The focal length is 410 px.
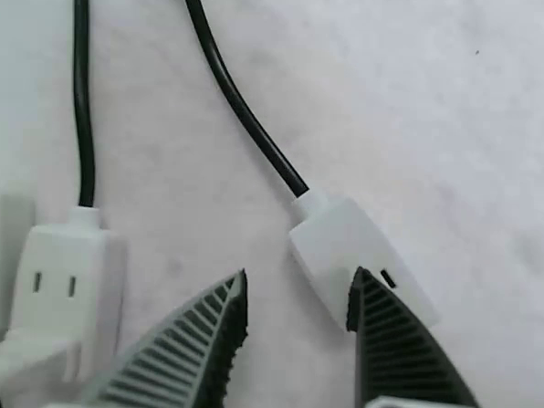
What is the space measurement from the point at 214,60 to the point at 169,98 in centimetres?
2.1

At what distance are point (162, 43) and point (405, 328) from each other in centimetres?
12.2

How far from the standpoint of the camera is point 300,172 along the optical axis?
0.148 meters

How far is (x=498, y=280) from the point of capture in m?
0.148

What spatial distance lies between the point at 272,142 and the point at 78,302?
8.5cm

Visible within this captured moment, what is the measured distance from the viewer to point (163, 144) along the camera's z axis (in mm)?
151

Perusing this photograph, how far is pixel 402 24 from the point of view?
14.2 centimetres

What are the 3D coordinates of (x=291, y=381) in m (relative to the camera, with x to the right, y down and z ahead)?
(0.007, 0.065, 0.154)

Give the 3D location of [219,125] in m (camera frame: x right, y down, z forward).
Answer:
(-0.019, -0.028, 0.150)

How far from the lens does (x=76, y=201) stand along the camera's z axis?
0.500 feet

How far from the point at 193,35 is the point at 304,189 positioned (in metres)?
0.068

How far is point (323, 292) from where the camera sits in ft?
0.467

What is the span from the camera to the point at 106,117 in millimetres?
151

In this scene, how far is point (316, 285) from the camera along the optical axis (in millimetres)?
143

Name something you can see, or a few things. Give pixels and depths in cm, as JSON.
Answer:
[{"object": "white connector", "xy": [340, 237], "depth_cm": 14.1}, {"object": "white outlet socket", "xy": [67, 282], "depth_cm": 13.8}]
